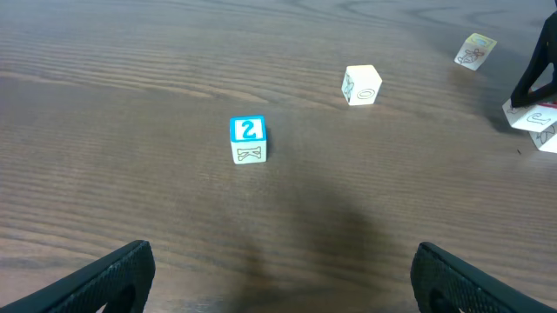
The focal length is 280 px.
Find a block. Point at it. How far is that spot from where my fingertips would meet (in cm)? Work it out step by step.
Where the fingertips would meet: pixel (278, 256), depth ≈ 9.5 cm
Block: pixel (362, 81), depth ≈ 29.0 cm
Ahead = object depth − fingertip depth = 29.0 − 9.5 = 19.5 cm
Right of the fingertips ≈ 8.5 cm
Down from the fingertips ≈ -11.2 cm
Total distance = √(ahead² + right² + down²) = √(19.5² + 8.5² + (-11.2)²) = 24.0 cm
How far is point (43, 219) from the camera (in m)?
0.218
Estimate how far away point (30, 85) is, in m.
0.312
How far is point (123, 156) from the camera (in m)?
0.257
